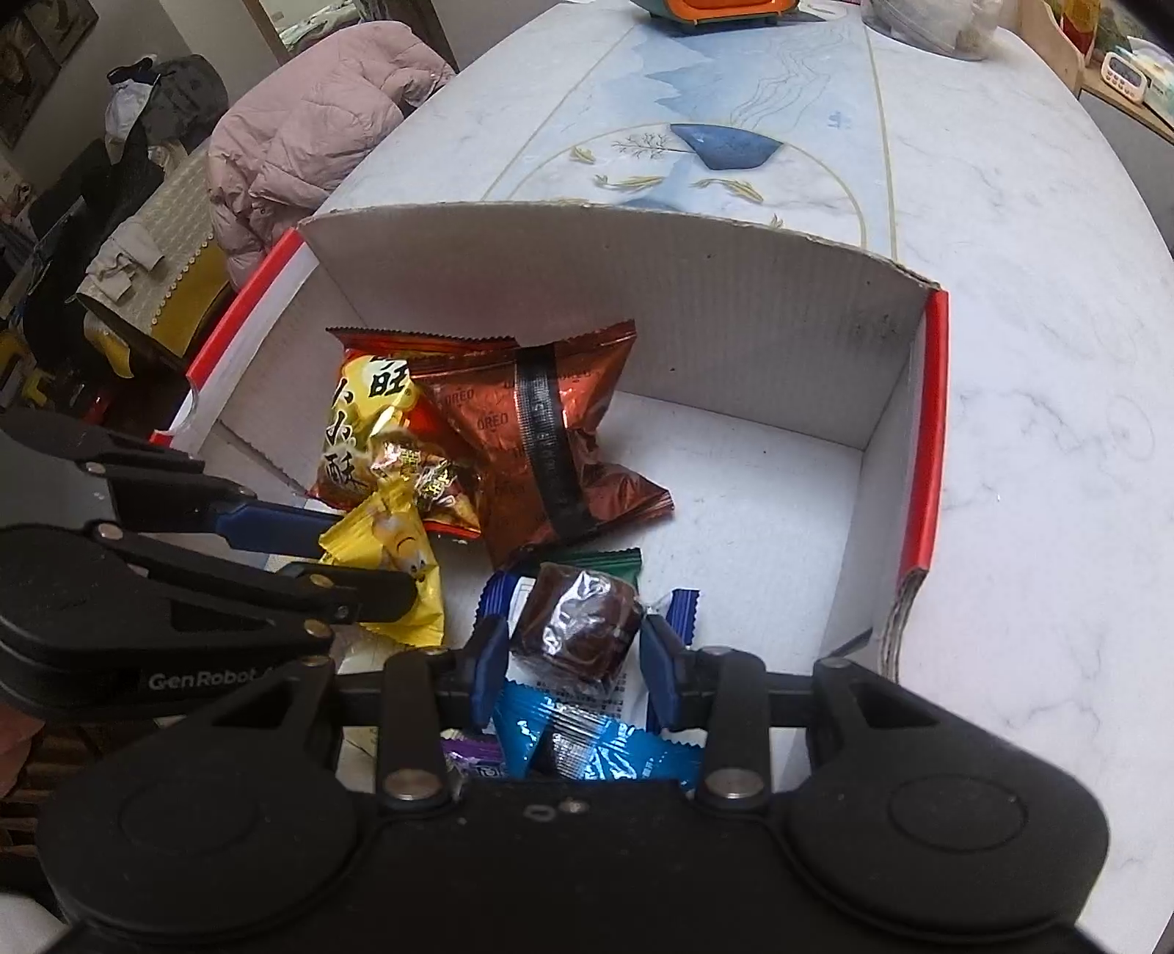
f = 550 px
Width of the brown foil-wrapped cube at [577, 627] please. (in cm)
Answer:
3.1
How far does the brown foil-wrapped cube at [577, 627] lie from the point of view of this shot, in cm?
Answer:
14.3
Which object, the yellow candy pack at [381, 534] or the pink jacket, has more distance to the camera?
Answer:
pink jacket
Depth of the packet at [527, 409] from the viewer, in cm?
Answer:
18.9
